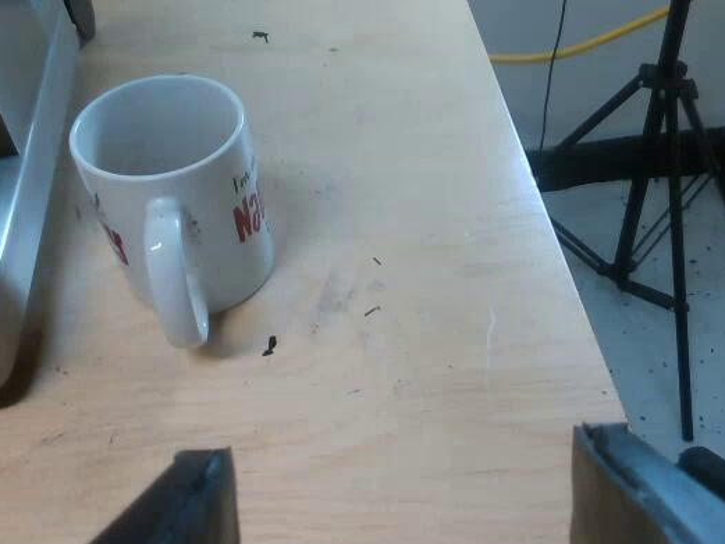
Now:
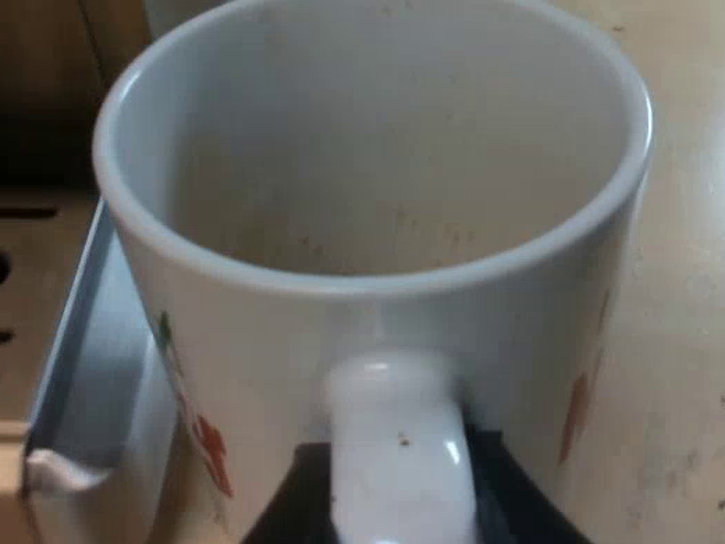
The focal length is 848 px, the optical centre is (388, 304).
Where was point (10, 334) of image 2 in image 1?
out of view
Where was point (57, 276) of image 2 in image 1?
out of view
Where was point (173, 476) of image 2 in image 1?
[30, 350]
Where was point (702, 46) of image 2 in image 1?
[386, 52]
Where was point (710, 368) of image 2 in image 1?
[368, 243]
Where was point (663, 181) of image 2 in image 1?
[351, 141]
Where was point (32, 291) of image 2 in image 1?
out of view
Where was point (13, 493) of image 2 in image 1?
out of view
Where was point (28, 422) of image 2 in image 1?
out of view
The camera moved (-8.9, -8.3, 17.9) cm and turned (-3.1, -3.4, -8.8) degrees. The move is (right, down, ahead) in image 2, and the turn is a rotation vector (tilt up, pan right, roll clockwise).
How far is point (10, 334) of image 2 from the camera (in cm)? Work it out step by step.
Match in image 1: out of view, so can't triangulate
Depth ≈ 23.9 cm
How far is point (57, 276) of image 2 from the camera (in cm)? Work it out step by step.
Match in image 1: out of view, so can't triangulate
Depth ≈ 25.0 cm
